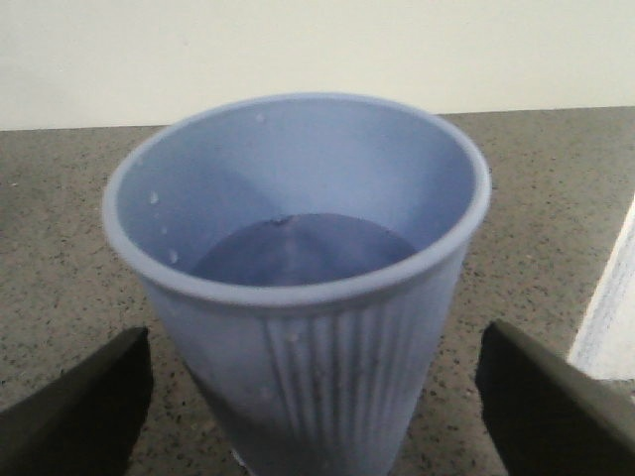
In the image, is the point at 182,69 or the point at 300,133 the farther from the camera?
the point at 182,69

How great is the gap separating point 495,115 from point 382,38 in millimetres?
101

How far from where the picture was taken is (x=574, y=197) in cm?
27.5

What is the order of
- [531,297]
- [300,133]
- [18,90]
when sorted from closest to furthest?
[300,133] → [531,297] → [18,90]

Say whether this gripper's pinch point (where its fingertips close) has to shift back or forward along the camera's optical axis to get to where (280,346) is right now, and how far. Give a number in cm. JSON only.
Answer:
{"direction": "back", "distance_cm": 3.5}

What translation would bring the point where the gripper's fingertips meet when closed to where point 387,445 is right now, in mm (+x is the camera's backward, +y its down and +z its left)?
(-9, 24, -16)

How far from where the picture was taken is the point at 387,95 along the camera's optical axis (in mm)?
356

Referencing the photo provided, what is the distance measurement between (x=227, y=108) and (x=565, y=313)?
0.549 feet

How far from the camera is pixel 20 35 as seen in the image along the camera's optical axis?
13.36 inches

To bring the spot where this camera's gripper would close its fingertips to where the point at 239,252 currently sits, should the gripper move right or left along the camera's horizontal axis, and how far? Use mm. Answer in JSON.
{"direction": "left", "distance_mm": 24}

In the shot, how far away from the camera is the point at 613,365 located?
0.187 meters

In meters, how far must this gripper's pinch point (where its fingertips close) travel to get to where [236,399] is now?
0.026

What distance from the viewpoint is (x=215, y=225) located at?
0.134 metres

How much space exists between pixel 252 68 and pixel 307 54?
0.133ft

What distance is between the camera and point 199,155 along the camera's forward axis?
0.407ft

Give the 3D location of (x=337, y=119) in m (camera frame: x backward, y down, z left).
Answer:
(-0.123, -0.027, -0.004)

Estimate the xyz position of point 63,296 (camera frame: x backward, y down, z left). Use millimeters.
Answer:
(-233, 33, 123)

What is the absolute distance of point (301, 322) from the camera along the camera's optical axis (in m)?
0.078

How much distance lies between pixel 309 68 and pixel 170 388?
0.240m

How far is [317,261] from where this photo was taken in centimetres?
13.6

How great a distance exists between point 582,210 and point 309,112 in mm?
203

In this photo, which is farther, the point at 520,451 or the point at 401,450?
the point at 401,450

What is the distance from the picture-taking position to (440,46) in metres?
0.335

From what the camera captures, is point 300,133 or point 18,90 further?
point 18,90

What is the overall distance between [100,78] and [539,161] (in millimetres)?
308

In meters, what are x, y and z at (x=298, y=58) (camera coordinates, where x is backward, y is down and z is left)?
(-0.341, -0.119, 0.016)

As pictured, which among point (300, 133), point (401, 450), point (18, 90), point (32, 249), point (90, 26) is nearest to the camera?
point (300, 133)
